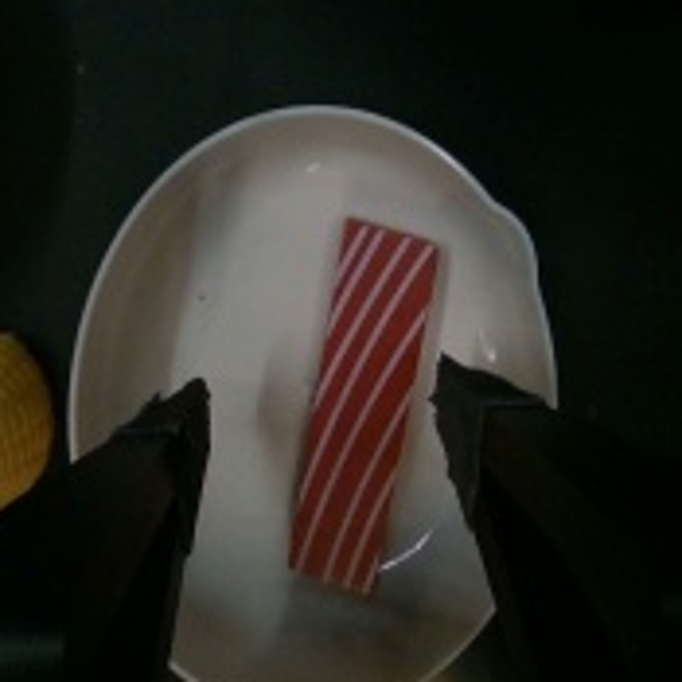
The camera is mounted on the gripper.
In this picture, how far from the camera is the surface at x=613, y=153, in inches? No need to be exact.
5 in.

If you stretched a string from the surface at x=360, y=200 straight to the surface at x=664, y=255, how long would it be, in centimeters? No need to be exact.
7 cm.

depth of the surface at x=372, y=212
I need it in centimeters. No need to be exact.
13 cm.

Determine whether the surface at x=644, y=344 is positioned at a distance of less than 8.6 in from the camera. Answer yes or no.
Yes.

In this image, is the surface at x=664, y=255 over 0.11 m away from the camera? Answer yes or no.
Yes.

